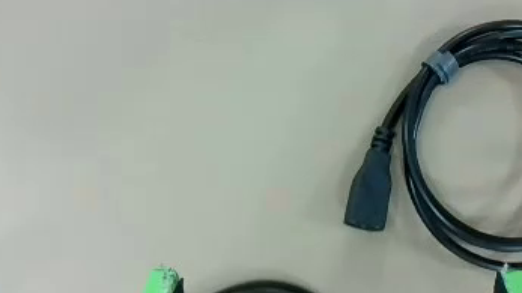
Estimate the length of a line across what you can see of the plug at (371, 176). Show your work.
Physical span ≈ 6.1 cm
Opposite edges: (363, 228), (380, 127)
Apparent span = sqrt((380 - 363)^2 + (228 - 127)^2) = 102 px
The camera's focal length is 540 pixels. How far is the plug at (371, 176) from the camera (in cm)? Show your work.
Depth = focal length * physical span / apparent span = 540 * 6.1 / 102 = 32.3 cm
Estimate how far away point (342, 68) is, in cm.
32.5
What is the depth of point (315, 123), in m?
0.320
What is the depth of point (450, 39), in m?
0.334
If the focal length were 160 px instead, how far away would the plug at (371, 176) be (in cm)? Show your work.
Depth = focal length * physical span / apparent span = 160 * 6.1 / 102 = 9.6 cm
